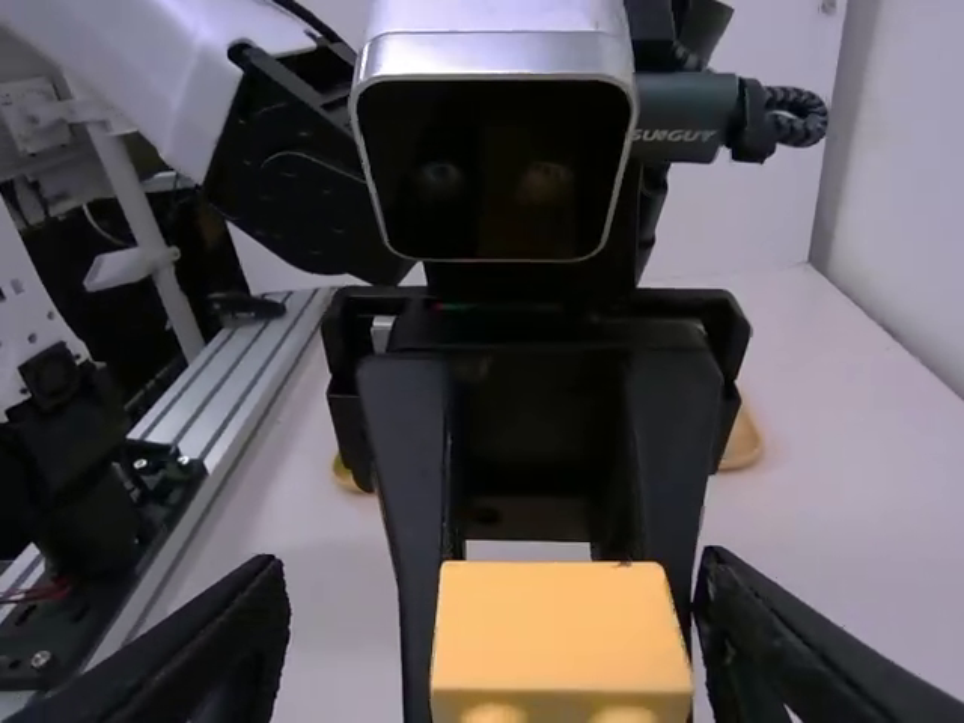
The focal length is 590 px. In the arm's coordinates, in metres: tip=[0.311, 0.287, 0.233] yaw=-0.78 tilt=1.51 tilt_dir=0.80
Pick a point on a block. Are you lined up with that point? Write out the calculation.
Block: pixel (561, 640)
Where the gripper would land if it went straight down: below the picture
Offset right in the picture: about 0.011 m
Offset up in the picture: about -0.018 m (measured parallel to the ground, though from here the point appears above the landing spot)
Picture right, in the arm's axes = (cos(yaw), sin(yaw)) = (cos(-0.78), sin(-0.78)) = (0.711, -0.703)
Picture up, in the arm's axes = (-sin(yaw), cos(yaw)) = (0.703, 0.711)
Move = offset right * picture right + offset up * picture up = 0.011 * (0.711, -0.703) + (-0.018) * (0.703, 0.711) = (-0.005, -0.021) m
Goal = tip + move = (0.311, 0.287) + (-0.005, -0.021) = (0.306, 0.266) m
Length of the move = sqrt((-0.005)^2 + (-0.021)^2) = 0.022 m
Lined up (within 0.02 m)? 0.022 >= 0.02, so no
